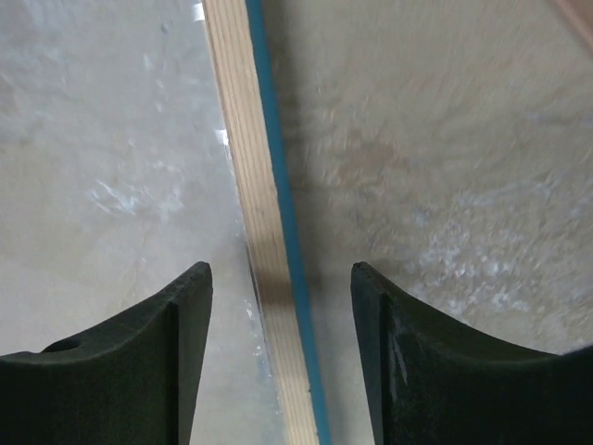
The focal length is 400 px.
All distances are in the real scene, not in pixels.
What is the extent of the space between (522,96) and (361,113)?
51 mm

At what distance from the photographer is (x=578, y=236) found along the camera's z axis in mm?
139

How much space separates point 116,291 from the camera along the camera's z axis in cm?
18.2

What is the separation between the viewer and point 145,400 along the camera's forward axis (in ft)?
0.250

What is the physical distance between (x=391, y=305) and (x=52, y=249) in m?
0.160

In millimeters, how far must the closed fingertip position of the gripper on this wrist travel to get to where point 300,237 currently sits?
16

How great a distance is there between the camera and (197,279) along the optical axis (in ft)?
0.399

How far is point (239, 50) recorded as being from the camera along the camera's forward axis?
0.129 metres

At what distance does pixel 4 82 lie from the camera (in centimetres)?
16.2

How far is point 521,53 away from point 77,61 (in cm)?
15.8

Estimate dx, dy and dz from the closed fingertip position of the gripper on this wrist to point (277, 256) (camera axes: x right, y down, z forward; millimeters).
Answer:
(-1, -6, -4)

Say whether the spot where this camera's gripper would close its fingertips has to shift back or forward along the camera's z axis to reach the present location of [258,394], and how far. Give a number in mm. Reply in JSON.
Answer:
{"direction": "forward", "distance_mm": 35}

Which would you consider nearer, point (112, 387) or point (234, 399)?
point (112, 387)

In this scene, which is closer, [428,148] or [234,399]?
[428,148]

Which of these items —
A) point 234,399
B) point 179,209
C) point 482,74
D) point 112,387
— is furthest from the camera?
point 234,399

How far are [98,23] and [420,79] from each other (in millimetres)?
119

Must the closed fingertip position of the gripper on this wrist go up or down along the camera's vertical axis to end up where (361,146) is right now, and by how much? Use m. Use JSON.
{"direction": "up", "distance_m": 0.044}

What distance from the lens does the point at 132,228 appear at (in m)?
0.171

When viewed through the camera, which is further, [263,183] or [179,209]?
[179,209]

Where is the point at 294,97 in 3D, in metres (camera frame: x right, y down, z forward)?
(-0.001, -0.044, 0.143)

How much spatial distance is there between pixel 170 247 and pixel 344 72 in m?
0.099

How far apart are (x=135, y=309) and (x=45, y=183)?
0.362ft

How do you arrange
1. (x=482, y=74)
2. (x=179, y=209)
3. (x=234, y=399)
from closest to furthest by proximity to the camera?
(x=482, y=74) → (x=179, y=209) → (x=234, y=399)

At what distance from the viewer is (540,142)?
5.23 inches

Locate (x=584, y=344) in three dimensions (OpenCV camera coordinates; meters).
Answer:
(0.106, 0.045, 0.149)

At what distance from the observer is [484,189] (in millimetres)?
140

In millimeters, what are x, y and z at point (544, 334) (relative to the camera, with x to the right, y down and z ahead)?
(93, 42, 151)
